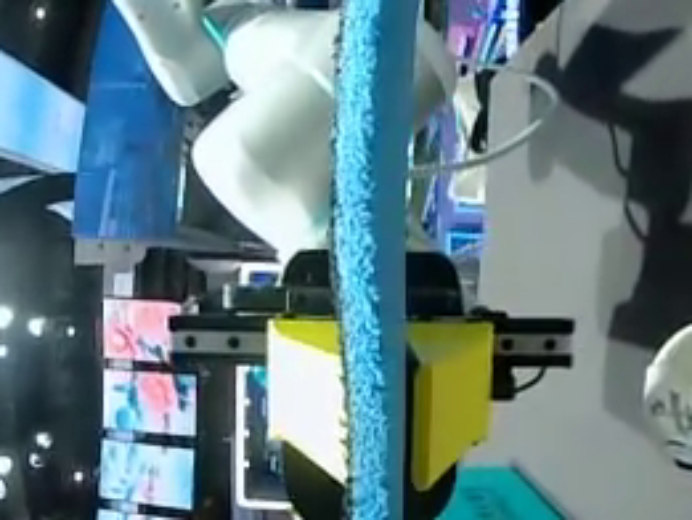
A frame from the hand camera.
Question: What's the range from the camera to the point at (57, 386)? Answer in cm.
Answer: 590.2cm, roughly.

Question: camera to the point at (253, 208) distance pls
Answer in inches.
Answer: That's 13.6in.

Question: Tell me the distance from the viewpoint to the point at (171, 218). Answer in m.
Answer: The point at (171, 218) sits about 2.355m away.

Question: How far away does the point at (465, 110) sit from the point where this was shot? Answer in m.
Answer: Roughly 1.831m.

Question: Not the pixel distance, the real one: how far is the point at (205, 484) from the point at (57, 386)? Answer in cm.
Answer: I get 212.2cm.

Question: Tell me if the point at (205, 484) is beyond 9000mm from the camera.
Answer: No.

